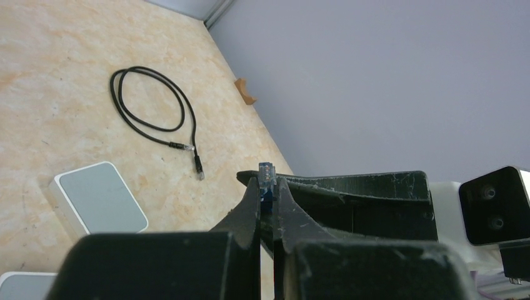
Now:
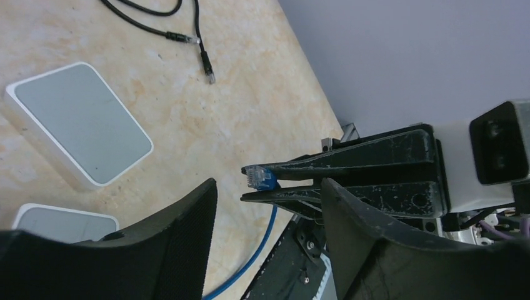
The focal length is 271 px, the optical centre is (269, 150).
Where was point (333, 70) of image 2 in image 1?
[310, 171]
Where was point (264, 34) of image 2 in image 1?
[248, 143]
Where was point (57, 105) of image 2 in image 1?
[84, 189]
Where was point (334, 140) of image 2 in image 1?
moved
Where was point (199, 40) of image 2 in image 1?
[193, 148]
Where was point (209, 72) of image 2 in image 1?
[200, 170]
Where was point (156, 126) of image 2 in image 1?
[153, 210]
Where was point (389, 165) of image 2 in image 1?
moved
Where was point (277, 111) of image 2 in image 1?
hidden
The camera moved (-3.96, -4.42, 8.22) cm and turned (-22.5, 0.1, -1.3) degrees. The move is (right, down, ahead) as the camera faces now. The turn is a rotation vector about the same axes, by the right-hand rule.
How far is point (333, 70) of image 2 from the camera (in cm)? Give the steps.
In image 1: (310, 171)
Lens distortion: small
Corrected for the turn = (310, 171) rotated by (22.5, -0.1, 1.3) degrees = (312, 63)
Shift in x = 312 − 333 = -21 px
Pixels from centre = 312 − 269 = 43 px
Depth = (focal length × move right − pixels from centre × move ahead) ÷ shift = (271 × (-3.96) − 43 × 8.22) ÷ (-21) = (-1073.16 − 353.46) ÷ (-21) = -1426.62 ÷ (-21) = 67.9 cm
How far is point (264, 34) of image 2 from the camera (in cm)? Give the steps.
In image 1: (248, 143)
Lens distortion: small
Corrected for the turn = (248, 143) rotated by (22.5, -0.1, 1.3) degrees = (247, 29)
Shift in x = 247 − 264 = -17 px
Pixels from centre = 247 − 269 = -22 px
Depth = (focal length × move right − pixels from centre × move ahead) ÷ shift = (271 × (-3.96) − (-22) × 8.22) ÷ (-17) = (-1073.16 − (-180.84)) ÷ (-17) = -892.32 ÷ (-17) = 52.5 cm
